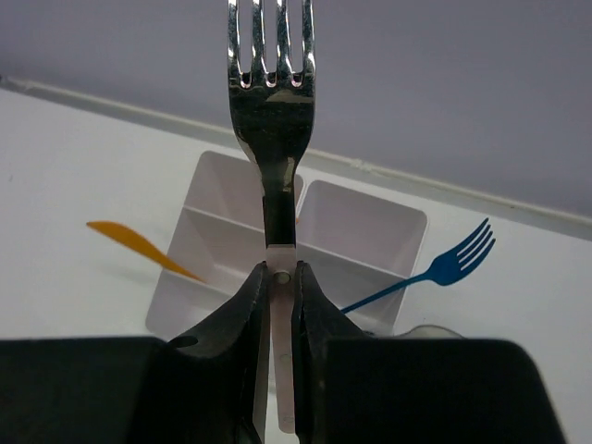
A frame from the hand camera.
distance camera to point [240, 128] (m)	0.115
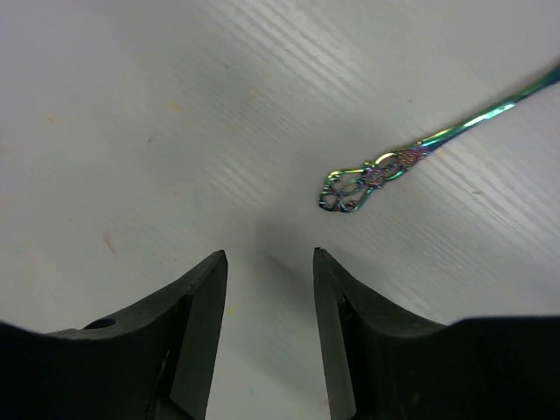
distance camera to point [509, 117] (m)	0.135
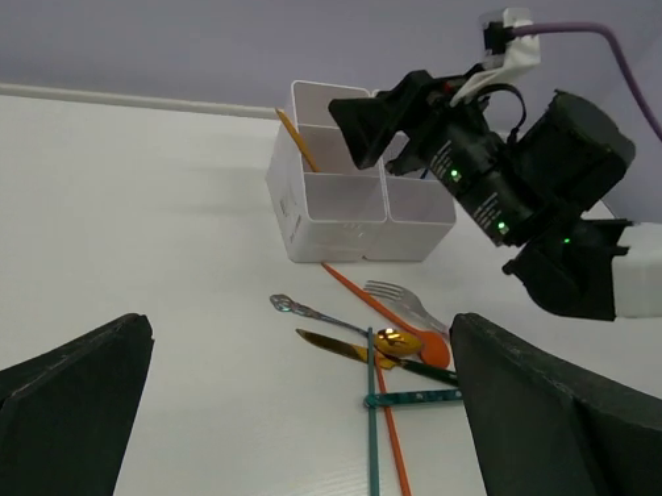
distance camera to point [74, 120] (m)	0.587
